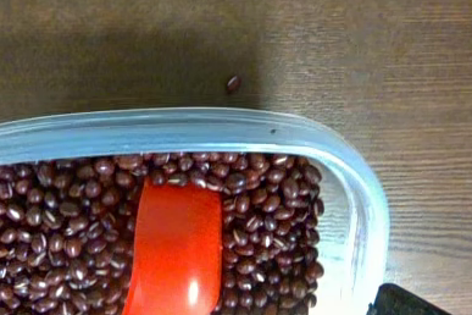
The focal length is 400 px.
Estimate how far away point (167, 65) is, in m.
0.18
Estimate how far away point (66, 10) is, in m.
0.17
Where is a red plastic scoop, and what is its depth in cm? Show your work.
Location: (176, 272)
Edges: (132, 277), (217, 296)
Apparent span = √((217 - 132)² + (296 - 277)²) = 87 px
Real span ≈ 3.2 cm
Distance from the camera = focal length × real span / apparent span = 400 × 3.2 / 87 = 14.7 cm
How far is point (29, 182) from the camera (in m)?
0.15
